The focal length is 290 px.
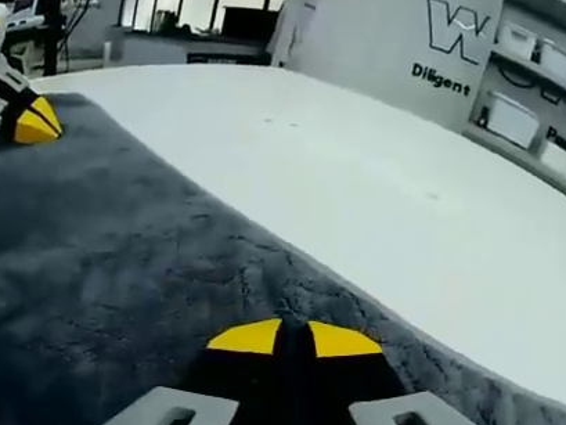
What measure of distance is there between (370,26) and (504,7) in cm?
122.6

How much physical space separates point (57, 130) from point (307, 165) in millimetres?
254

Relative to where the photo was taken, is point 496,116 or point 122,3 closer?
point 496,116

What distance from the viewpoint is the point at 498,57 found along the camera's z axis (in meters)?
1.579

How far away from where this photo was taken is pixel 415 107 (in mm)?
2187

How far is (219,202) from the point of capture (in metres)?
0.188

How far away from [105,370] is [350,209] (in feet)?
0.646

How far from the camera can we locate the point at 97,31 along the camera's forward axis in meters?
4.511

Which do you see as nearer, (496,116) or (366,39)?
(496,116)

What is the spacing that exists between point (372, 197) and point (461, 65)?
236.9 centimetres

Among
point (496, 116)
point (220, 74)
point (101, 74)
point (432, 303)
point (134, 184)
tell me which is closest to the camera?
point (432, 303)

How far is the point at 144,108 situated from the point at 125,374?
34.4cm

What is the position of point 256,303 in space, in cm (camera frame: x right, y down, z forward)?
(-1.2, 4.1, 12.6)

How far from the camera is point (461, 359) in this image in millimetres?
112

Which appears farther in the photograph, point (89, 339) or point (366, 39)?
point (366, 39)

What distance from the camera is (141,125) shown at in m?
0.285

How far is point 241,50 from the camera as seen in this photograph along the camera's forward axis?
2.202 m

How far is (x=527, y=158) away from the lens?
54.09 inches

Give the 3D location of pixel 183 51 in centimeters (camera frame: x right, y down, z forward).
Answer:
(-74.8, -117.6, 184.6)

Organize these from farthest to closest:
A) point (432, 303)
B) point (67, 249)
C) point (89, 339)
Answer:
point (432, 303), point (67, 249), point (89, 339)

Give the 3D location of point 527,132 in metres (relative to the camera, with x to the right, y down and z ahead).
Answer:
(1.679, -0.507, 1.426)

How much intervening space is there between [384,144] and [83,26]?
6919mm

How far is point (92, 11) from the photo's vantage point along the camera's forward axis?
4.155 metres
